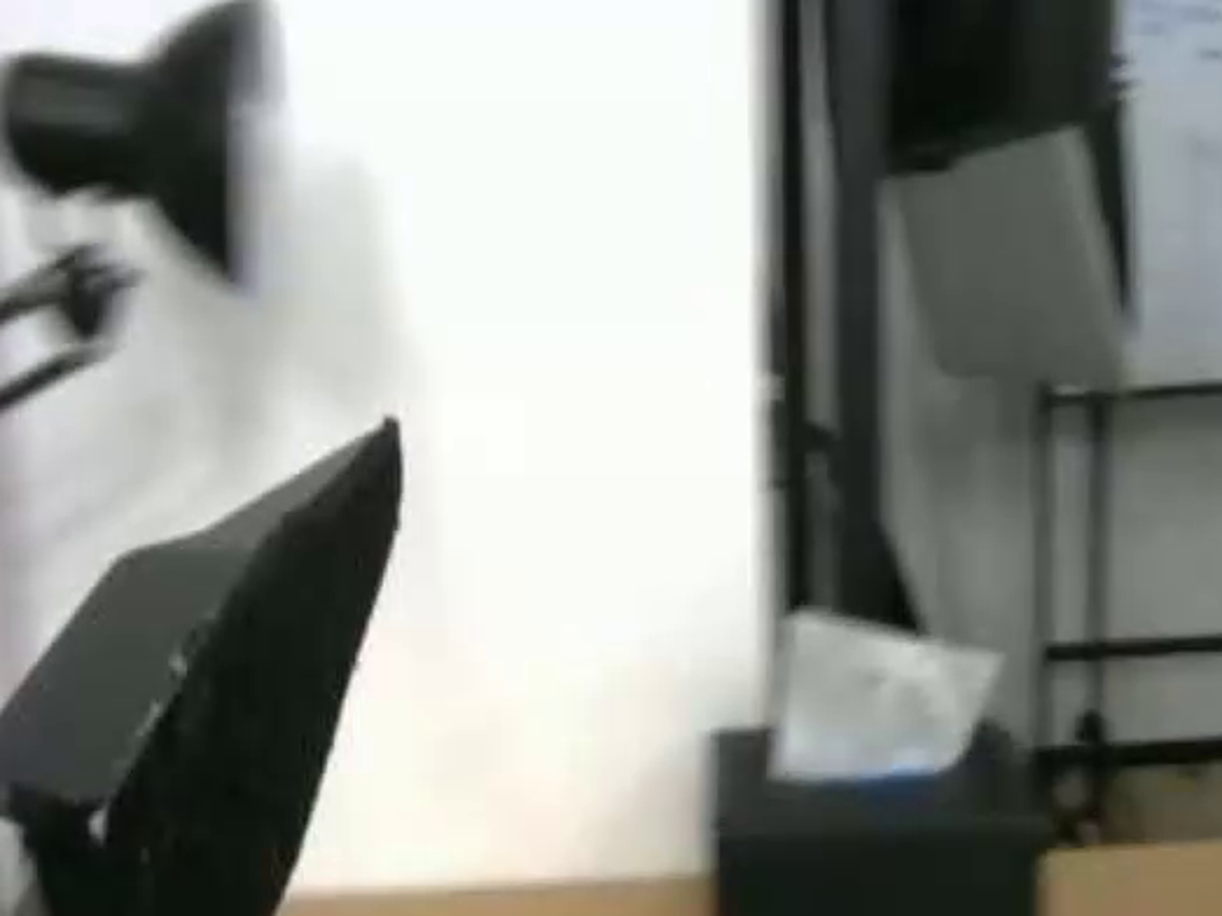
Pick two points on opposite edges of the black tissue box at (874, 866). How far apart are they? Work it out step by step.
Physical span ≈ 19.2 cm
Opposite edges: (715, 871), (1039, 862)
Span in the image = √((1039 - 715)² + (871 - 862)²) = 324 px
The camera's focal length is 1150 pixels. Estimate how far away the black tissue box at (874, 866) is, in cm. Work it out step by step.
Depth = focal length × physical span / span in the image = 1150 × 19.2 / 324 = 68.1 cm
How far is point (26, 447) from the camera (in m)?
0.794
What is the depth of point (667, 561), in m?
0.815
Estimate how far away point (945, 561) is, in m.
3.123
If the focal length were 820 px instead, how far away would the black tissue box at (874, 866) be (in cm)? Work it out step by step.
Depth = focal length × physical span / span in the image = 820 × 19.2 / 324 = 48.6 cm
